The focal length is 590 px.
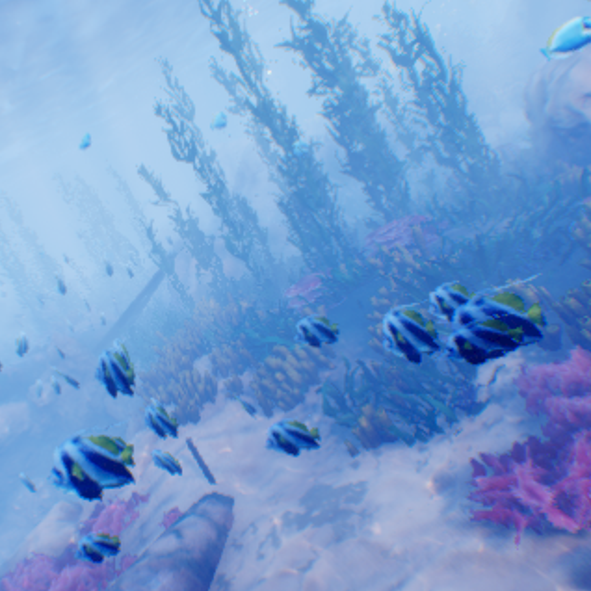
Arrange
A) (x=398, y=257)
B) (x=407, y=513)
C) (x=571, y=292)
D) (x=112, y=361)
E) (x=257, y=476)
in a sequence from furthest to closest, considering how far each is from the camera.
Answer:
(x=398, y=257) > (x=257, y=476) > (x=571, y=292) > (x=407, y=513) > (x=112, y=361)

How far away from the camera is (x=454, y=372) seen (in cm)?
1072

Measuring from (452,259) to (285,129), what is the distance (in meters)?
4.62

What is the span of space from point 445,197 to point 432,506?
1193 cm

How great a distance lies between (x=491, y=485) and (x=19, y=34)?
74.7 feet

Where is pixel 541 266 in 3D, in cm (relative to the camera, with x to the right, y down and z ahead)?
(421, -53, 1163)

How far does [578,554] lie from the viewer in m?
6.49

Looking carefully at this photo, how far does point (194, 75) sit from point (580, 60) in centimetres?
4960

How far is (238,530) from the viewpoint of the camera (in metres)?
9.03

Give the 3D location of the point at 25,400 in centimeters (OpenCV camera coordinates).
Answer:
(-1044, 405, 2137)

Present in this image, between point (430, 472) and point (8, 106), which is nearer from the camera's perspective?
point (430, 472)

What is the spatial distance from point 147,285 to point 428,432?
1397cm

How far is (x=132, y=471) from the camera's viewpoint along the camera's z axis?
11742 millimetres

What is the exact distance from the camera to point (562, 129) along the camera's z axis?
13.9m

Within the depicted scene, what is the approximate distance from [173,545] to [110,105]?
4575cm

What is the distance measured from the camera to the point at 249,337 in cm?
1399

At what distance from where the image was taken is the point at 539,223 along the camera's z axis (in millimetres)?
12392

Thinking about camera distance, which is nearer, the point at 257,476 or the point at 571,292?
the point at 571,292

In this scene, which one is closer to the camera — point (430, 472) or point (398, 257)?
point (430, 472)

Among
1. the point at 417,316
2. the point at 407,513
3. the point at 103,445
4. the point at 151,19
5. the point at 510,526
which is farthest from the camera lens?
the point at 151,19

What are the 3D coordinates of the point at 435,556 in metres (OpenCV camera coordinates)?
(1.49, 2.94, 7.19)

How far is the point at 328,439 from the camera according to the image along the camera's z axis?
1075 centimetres

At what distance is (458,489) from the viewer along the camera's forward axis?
8057 millimetres
